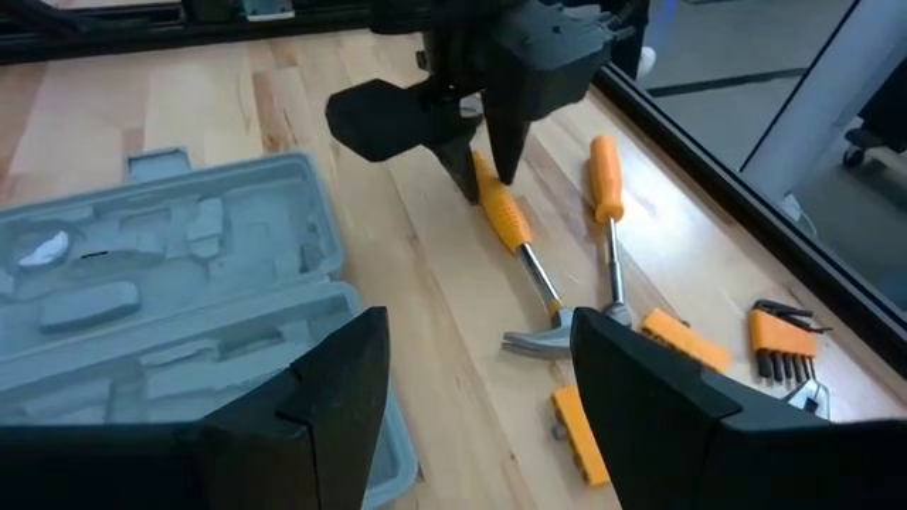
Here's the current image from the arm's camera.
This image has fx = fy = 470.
To make more packing room between the gripper and the hammer @ (x=546, y=344), which direction should the hammer @ (x=546, y=344) be pushed, as seen from the camera, left or right?
Answer: Right
Suppose the robot wants the matt grey plastic tool case @ (x=167, y=302) to leave its view as fast as possible. Should it rotate the camera left or right?
Answer: Right
